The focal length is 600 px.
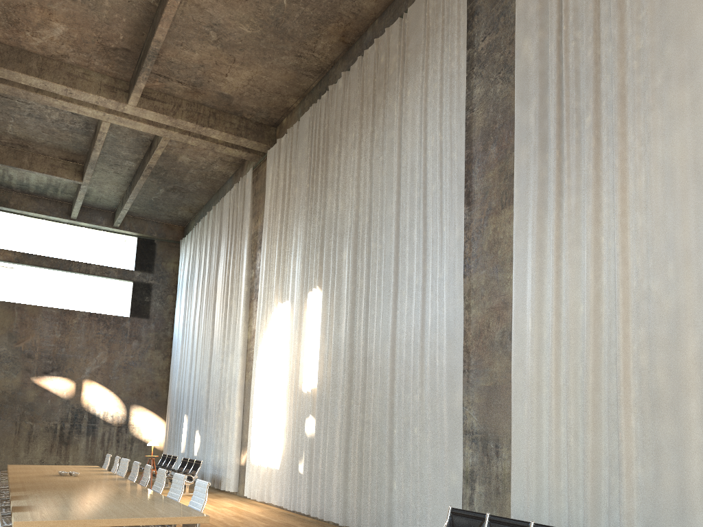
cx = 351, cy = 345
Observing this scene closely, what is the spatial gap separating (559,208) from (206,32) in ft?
28.7

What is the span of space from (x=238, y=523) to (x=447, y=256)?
19.0 ft

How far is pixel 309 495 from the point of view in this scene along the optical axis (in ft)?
36.9

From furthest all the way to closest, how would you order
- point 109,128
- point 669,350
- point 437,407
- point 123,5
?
1. point 109,128
2. point 123,5
3. point 437,407
4. point 669,350

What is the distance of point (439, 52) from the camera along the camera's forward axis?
9.09 metres

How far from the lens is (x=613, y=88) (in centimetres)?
619

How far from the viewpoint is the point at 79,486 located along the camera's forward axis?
7806 millimetres

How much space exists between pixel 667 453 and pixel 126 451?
20.0 m

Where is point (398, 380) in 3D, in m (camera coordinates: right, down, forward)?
(0.71, 0.53, 9.09)

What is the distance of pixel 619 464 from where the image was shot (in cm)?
565

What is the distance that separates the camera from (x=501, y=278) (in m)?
7.63

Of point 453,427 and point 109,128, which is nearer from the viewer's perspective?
point 453,427

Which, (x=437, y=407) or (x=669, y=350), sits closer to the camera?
(x=669, y=350)

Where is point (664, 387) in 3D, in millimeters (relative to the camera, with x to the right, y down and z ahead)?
(2799, 379, 5400)

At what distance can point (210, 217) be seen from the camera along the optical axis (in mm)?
19639

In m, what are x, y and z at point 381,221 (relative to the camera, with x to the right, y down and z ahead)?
(0.50, -2.05, 10.07)

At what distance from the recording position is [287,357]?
12793 millimetres

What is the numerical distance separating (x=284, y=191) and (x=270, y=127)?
2.45m

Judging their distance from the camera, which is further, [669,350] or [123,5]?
[123,5]

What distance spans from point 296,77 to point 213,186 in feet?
22.8

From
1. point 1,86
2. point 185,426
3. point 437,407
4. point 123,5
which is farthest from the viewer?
point 185,426

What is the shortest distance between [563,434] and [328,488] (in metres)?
5.21

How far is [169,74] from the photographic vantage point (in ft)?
44.0
